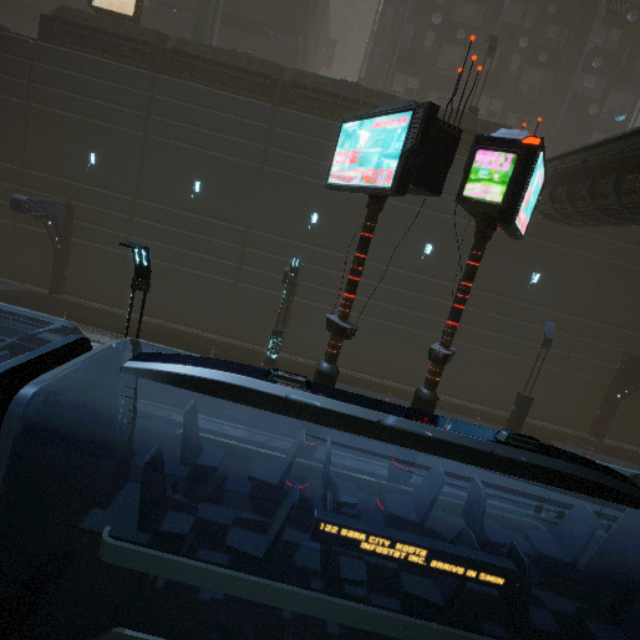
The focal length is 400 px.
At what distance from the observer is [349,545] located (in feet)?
12.2

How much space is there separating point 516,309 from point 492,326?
4.77 ft

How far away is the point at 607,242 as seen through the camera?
2007cm

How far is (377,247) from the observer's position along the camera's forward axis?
20517mm

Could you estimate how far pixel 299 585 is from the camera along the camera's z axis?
4.34 meters

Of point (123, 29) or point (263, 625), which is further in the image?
point (123, 29)

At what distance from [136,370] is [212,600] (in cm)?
389

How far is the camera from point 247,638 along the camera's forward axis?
15.4 ft

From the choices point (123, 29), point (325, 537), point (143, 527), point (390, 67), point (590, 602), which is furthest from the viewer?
point (390, 67)

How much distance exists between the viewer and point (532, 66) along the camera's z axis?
28567 millimetres

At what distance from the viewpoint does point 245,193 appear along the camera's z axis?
20.0 metres

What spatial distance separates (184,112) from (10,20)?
2133 centimetres

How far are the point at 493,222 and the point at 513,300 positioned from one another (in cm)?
1402

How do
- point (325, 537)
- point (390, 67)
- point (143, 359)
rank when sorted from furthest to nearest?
point (390, 67) → point (143, 359) → point (325, 537)

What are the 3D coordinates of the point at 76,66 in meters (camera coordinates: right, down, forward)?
(-11.73, -12.22, 18.65)

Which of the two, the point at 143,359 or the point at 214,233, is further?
the point at 214,233

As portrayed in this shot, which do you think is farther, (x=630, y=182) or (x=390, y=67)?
(x=390, y=67)

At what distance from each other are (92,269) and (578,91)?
1310 inches

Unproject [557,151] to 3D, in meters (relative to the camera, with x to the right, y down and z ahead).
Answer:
(16.66, -11.91, 28.33)

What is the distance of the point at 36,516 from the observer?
14.7 feet

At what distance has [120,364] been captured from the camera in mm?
5611

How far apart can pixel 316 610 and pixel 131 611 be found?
2421 millimetres

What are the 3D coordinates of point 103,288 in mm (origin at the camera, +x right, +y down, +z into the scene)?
(-11729, -1749, 21252)
